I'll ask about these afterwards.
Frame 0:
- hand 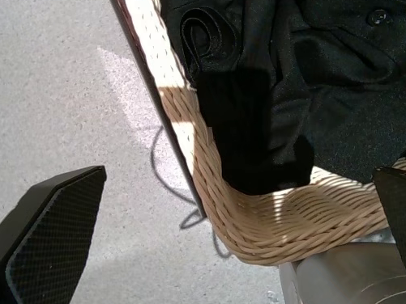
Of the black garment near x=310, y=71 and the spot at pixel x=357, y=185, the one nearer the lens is the black garment near x=310, y=71.
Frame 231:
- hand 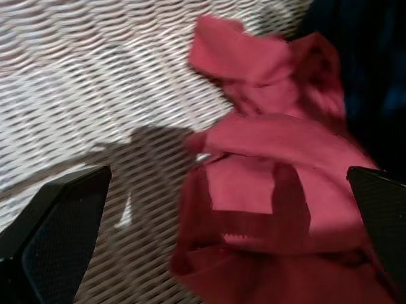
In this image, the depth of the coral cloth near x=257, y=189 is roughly 15.9 centimeters.
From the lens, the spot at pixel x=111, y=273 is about 18.0 centimeters away.
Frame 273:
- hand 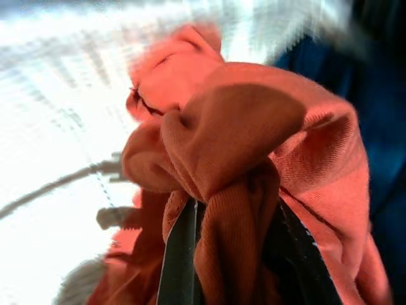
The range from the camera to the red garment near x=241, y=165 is 7.7 centimeters.
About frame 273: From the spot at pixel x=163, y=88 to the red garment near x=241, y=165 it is 9.2 centimeters.
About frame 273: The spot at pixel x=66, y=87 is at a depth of 16.5 centimeters.
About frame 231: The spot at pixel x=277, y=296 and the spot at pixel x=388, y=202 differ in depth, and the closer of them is the spot at pixel x=388, y=202.
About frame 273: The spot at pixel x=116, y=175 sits 18.4 centimeters from the camera.
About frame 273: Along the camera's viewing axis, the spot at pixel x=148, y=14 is 15.8 centimeters out.
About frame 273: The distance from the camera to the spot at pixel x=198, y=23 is 17.6 centimeters.
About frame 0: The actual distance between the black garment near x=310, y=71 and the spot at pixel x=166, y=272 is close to 53.5 centimeters.
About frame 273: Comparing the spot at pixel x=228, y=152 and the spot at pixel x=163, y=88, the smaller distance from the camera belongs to the spot at pixel x=228, y=152.
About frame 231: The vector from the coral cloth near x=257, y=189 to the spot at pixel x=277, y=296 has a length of 5.6 centimeters.
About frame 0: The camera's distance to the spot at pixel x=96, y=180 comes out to 10.4 centimeters.
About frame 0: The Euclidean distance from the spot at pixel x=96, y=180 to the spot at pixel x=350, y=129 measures 19.2 centimeters.
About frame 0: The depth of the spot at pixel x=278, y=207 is 22.9 centimeters.
